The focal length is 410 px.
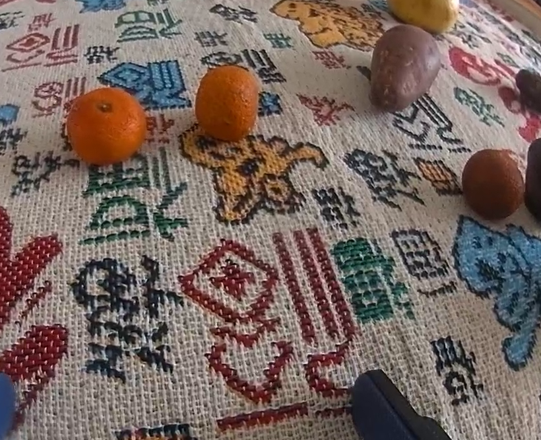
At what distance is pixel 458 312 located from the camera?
0.139 metres

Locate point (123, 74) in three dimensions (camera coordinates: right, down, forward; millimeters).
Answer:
(-77, -81, 203)

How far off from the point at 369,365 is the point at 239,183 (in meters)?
0.084

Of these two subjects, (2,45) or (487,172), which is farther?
(2,45)

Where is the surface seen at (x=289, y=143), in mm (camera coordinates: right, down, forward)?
(9, -34, 181)

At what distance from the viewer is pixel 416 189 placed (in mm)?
177

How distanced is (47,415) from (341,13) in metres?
0.339

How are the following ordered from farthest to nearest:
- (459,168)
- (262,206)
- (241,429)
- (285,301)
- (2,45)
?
(2,45) > (459,168) > (262,206) > (285,301) > (241,429)

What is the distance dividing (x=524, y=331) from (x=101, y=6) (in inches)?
13.27

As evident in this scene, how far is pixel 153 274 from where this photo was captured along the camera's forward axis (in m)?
0.129

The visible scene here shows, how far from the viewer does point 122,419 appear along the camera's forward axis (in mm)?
97

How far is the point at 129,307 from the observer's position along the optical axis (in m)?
0.120

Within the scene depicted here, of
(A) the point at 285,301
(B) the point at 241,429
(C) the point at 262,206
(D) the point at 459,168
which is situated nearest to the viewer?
(B) the point at 241,429

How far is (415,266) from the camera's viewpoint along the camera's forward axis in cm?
14.9

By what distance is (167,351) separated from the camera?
0.370ft

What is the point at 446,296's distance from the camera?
0.469 feet

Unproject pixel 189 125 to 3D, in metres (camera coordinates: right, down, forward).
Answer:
(-0.036, -0.044, 0.180)

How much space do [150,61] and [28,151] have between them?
0.305ft

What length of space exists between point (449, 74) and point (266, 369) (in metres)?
0.258

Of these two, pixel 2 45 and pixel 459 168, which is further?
pixel 2 45

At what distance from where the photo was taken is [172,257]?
134 mm

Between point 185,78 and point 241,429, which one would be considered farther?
point 185,78

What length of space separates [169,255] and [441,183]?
131 mm
